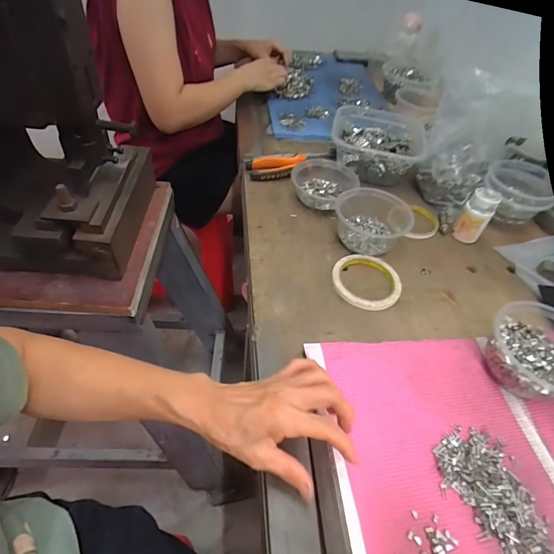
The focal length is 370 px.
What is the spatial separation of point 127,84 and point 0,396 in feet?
2.232

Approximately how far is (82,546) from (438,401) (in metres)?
0.424

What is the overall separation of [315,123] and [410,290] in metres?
0.500

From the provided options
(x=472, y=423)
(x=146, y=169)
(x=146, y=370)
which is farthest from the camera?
(x=146, y=169)

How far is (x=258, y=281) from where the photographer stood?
0.507m

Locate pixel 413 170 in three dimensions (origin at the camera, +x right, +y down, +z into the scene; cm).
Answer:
(25.0, -19.6, 67.2)

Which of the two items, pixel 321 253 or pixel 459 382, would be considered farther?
pixel 321 253

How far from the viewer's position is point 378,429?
0.378 meters

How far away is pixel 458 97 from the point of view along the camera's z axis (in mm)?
566

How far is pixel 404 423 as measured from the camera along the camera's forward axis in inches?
15.19

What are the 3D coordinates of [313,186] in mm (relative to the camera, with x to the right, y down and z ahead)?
(65, -160, 644)

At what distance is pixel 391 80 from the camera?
3.078ft

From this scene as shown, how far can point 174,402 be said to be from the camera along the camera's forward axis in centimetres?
33.0

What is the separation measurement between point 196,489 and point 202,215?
724mm

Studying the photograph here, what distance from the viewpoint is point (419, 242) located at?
0.598 m

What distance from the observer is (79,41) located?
39.7 centimetres

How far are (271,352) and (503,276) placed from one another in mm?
389

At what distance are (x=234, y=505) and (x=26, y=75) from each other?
0.973m

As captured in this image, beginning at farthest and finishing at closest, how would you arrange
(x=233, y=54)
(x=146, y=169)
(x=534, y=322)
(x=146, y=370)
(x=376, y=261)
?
(x=233, y=54) → (x=146, y=169) → (x=376, y=261) → (x=534, y=322) → (x=146, y=370)

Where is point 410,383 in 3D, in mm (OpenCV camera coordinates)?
(152, 121, 417)

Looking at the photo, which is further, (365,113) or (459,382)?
(365,113)

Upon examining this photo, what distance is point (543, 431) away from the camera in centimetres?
39.8

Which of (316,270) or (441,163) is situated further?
(441,163)
